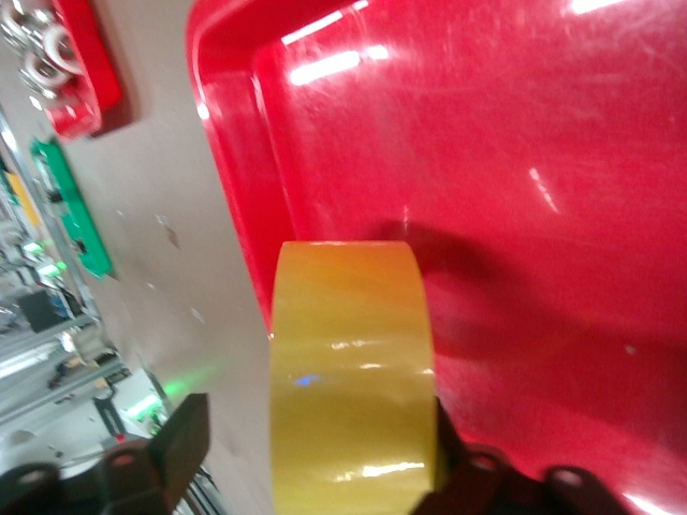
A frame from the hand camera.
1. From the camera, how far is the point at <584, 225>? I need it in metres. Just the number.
0.132
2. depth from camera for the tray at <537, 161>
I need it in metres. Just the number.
0.136
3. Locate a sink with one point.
can't see any sink
